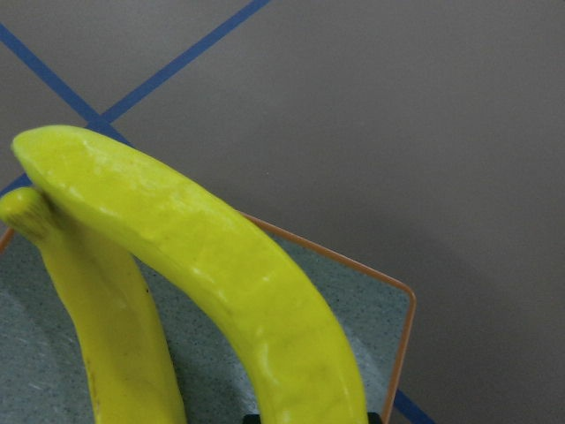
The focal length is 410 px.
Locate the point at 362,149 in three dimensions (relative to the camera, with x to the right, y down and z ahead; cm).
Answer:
(6.2, -4.9, 31.6)

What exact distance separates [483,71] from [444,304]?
0.207 meters

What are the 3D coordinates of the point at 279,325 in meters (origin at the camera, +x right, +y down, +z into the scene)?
(-0.001, 0.035, 0.130)

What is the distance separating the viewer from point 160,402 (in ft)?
0.632

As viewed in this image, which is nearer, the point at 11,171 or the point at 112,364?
the point at 112,364

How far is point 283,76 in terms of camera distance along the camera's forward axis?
0.330 m

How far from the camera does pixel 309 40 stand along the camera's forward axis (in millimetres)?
345

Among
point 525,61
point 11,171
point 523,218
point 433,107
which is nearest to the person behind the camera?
point 11,171

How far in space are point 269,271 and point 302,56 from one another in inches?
9.91

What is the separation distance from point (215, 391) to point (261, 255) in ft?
0.360

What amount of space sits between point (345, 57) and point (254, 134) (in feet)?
0.351

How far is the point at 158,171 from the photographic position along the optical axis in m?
0.153

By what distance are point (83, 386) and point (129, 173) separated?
115 mm

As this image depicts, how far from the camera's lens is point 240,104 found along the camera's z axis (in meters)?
0.317

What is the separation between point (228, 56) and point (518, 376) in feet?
1.036

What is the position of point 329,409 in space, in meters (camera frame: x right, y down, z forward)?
(0.014, 0.060, 0.126)

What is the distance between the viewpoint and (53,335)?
20.3cm

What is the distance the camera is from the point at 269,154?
12.05 inches

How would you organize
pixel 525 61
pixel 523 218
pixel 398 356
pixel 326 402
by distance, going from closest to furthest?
1. pixel 326 402
2. pixel 398 356
3. pixel 523 218
4. pixel 525 61

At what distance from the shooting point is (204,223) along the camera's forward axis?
0.141 metres

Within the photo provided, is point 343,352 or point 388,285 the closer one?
point 343,352

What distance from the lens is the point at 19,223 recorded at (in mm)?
161

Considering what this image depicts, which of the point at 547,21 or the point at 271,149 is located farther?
the point at 547,21
